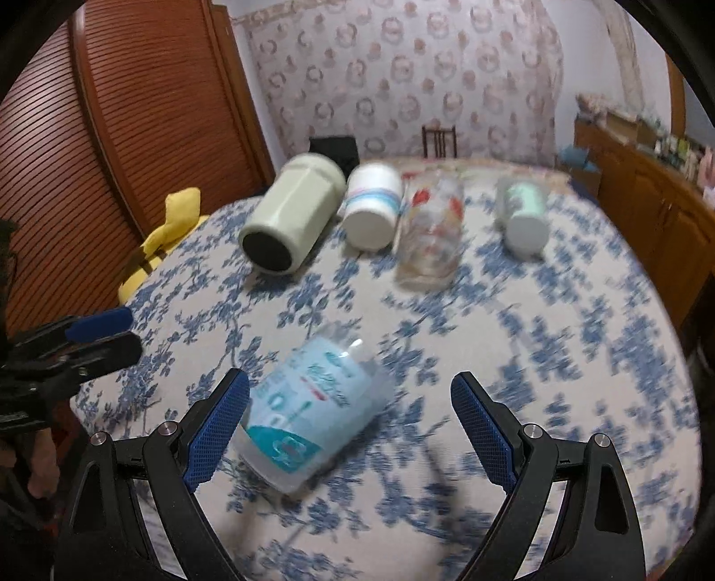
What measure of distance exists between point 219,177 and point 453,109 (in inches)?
62.67

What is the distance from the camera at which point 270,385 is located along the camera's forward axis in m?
0.12

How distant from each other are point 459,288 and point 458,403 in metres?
0.13

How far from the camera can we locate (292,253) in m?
0.25

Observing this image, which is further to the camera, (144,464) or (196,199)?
(196,199)

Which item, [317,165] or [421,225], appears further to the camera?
[317,165]

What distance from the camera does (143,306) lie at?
0.30m

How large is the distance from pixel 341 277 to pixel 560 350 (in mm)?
198

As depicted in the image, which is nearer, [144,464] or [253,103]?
[144,464]

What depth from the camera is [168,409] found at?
0.588 feet

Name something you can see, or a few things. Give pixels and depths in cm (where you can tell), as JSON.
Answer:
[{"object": "cream tumbler", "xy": [291, 219], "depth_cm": 24.3}, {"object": "light-blue label", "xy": [312, 407], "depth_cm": 11.5}, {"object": "white paper cup", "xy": [370, 206], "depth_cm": 24.7}, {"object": "pale green cup", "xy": [525, 214], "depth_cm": 20.5}, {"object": "flowered glass", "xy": [428, 236]}, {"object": "blue-flowered bedspread", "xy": [536, 357], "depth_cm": 15.5}]

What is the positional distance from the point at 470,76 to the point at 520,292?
6.421 feet

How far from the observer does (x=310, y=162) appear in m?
0.29

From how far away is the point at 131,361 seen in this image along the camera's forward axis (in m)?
0.11

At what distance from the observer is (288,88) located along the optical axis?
1.65 m

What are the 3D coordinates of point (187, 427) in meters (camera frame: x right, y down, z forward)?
(-0.052, 0.042, 0.070)

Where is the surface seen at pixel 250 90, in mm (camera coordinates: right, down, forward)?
(-792, -1648, 1633)

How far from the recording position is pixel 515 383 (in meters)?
0.15
